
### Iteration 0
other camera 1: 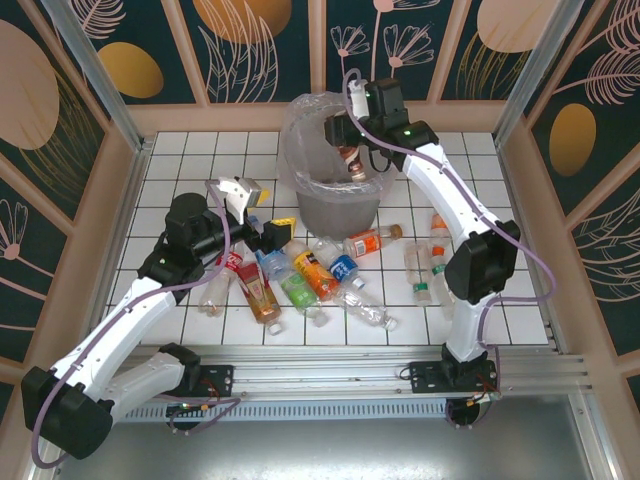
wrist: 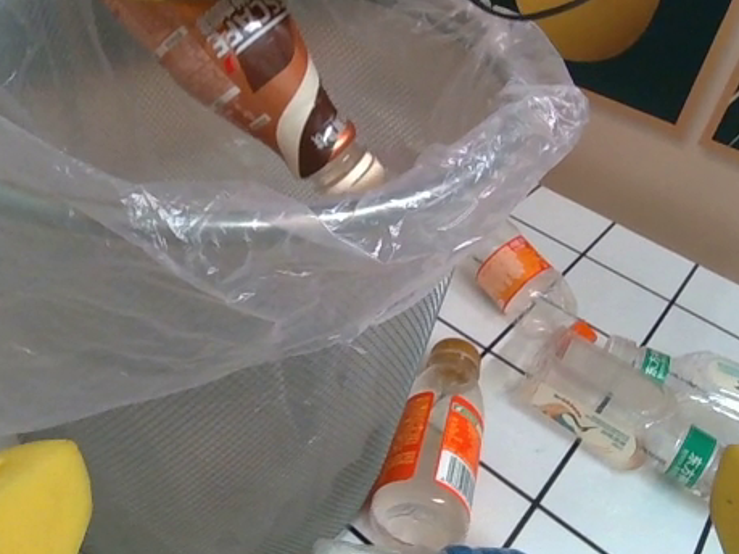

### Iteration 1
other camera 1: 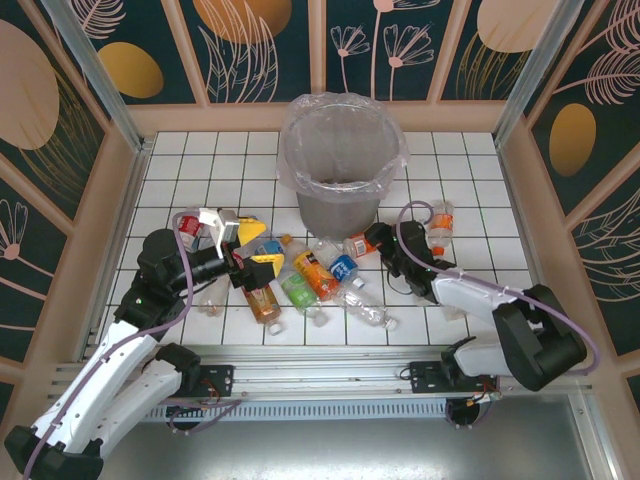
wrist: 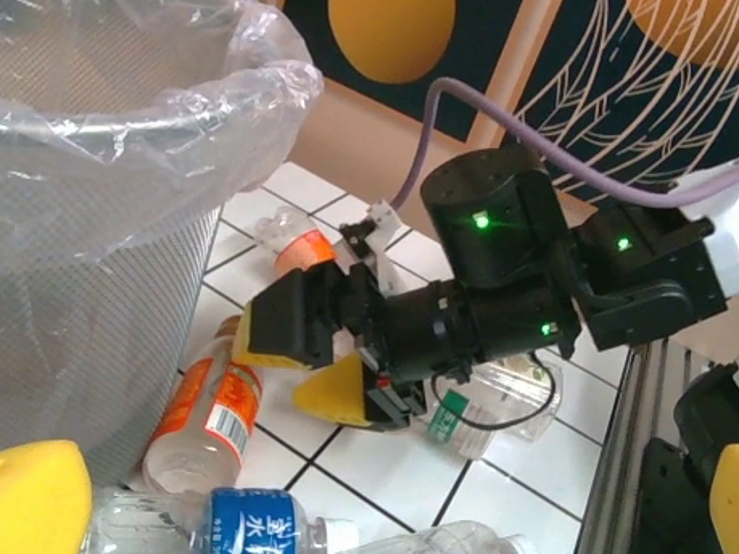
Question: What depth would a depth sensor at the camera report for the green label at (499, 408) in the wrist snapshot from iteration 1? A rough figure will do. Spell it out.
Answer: fifty-five centimetres

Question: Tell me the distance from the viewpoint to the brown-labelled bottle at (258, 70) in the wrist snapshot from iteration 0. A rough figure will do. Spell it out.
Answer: twenty-six centimetres

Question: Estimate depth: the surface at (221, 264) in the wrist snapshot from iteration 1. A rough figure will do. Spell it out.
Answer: sixty-four centimetres

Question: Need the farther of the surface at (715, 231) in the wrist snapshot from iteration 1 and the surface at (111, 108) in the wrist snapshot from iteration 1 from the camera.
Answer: the surface at (111, 108) in the wrist snapshot from iteration 1

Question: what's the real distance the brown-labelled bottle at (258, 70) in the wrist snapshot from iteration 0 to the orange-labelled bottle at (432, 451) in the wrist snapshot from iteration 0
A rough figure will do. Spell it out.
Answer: twenty-four centimetres

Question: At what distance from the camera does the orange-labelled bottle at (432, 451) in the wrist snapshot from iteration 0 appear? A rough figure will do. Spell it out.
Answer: thirty-eight centimetres

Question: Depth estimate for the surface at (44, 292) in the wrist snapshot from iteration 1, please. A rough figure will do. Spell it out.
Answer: twenty-six centimetres

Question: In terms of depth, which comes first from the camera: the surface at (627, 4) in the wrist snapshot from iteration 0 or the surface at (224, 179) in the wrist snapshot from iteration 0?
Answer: the surface at (224, 179) in the wrist snapshot from iteration 0

